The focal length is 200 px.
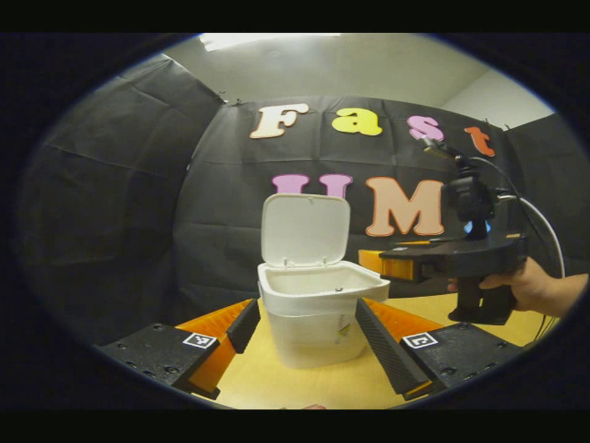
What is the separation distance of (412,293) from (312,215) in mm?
653

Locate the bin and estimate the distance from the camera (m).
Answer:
[320, 314], 0.245 m

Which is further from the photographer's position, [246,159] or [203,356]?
[246,159]

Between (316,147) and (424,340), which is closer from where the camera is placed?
(424,340)

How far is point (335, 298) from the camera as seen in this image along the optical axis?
0.242m

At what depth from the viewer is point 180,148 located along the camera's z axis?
2.432 feet

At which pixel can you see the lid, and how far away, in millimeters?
[305,229], 422 millimeters

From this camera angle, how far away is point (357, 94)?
1.273 m

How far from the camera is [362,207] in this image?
2.344ft

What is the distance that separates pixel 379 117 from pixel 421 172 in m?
0.386

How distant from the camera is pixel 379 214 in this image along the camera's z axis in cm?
69.9

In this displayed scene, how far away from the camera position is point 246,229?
819 mm

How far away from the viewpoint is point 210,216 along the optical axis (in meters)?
0.829

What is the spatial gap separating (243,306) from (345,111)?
1.030m

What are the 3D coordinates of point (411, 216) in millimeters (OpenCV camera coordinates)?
(455, -22, 664)

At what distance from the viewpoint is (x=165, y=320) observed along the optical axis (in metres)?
0.688

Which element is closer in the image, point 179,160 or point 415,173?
point 415,173

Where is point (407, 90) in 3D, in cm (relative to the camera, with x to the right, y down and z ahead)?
(98.2, -136.9, 115.2)

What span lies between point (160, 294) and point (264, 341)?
0.616 m
